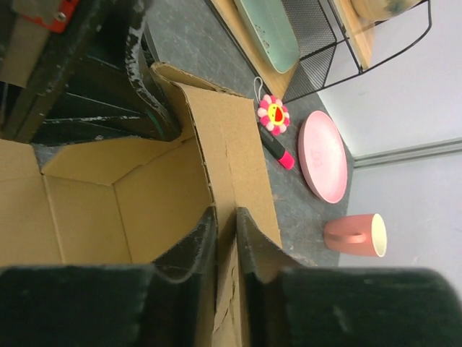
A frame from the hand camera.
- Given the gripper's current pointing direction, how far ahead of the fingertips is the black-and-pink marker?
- 10.5 inches.
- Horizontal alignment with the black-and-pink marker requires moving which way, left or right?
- Right.
